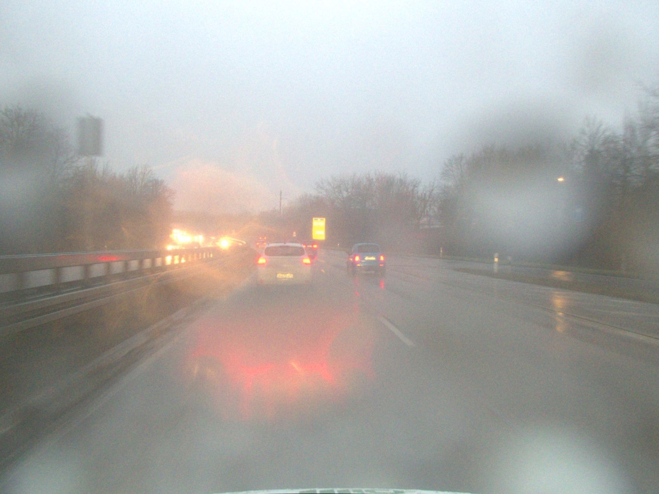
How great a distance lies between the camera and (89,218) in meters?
11.1

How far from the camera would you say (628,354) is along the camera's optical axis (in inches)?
366

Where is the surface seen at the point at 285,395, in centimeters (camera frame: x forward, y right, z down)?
(669, -45, 142)

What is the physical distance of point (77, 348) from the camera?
8.96 m

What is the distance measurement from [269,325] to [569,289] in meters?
12.6

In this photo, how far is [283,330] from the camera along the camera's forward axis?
18886 millimetres

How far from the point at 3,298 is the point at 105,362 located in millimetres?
1728

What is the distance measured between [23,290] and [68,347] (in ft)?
3.32

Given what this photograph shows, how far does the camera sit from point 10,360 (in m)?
8.11

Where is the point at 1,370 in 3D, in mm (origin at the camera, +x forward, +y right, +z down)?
(7253, -3604, 1292)

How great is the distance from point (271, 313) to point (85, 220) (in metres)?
8.45

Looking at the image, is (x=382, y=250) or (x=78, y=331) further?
(x=382, y=250)

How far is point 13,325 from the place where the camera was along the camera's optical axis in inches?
277

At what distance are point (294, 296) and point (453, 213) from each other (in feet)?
188

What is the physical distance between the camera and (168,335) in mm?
10850

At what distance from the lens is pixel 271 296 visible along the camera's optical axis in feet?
62.2

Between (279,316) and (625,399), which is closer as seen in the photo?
(625,399)

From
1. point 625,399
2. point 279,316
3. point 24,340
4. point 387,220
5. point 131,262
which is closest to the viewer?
point 625,399

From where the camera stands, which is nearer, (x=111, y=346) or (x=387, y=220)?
(x=111, y=346)

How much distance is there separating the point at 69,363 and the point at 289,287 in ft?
37.4

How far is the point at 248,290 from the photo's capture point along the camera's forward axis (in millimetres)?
18858

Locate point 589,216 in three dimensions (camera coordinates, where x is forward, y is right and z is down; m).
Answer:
(25.34, 9.83, -1.10)

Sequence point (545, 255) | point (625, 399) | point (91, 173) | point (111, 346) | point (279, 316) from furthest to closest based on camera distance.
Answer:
point (545, 255), point (279, 316), point (91, 173), point (111, 346), point (625, 399)
